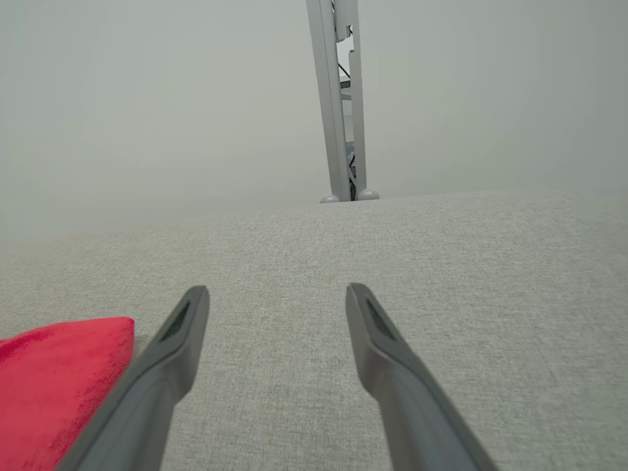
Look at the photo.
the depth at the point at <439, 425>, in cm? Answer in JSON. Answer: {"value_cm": 6.4}
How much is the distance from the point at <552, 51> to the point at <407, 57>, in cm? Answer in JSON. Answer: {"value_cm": 19.3}
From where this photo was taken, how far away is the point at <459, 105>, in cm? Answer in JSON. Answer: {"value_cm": 56.9}
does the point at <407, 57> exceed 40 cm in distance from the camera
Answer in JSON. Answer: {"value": true}
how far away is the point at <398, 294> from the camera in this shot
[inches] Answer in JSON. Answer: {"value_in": 8.9}
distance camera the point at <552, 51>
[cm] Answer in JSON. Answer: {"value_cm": 51.7}
